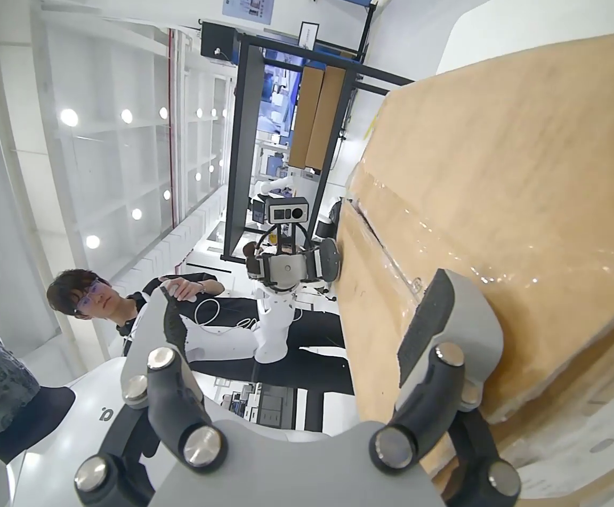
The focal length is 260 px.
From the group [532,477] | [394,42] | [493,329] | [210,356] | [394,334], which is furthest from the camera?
[394,42]

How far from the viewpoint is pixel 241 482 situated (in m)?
0.051

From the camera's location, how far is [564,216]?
7.9 centimetres

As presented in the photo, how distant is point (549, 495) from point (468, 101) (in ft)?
0.711

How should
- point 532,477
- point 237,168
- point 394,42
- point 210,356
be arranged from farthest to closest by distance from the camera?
1. point 394,42
2. point 237,168
3. point 210,356
4. point 532,477

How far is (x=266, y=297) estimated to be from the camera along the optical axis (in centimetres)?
52.4

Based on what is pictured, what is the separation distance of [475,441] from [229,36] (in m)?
4.748

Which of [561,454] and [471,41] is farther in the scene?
[471,41]

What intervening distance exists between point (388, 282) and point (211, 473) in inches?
6.28

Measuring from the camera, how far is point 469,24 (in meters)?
0.425

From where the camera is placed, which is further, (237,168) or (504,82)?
(237,168)

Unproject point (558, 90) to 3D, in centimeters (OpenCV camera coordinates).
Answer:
(9.3, -6.0, 8.7)

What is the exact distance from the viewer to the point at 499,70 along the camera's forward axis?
12.0 cm

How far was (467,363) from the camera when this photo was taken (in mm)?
73

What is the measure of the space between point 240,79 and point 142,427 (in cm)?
94.3

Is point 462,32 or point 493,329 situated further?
point 462,32

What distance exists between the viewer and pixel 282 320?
563 mm

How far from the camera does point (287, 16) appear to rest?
11.531 feet

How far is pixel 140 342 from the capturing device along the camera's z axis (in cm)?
8.6

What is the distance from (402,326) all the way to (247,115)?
0.964m

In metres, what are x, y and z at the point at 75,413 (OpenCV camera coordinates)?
(-0.356, 0.246, 0.373)

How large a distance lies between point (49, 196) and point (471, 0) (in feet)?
14.514

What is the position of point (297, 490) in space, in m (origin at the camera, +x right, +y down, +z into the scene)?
(-0.002, 0.049, 0.050)
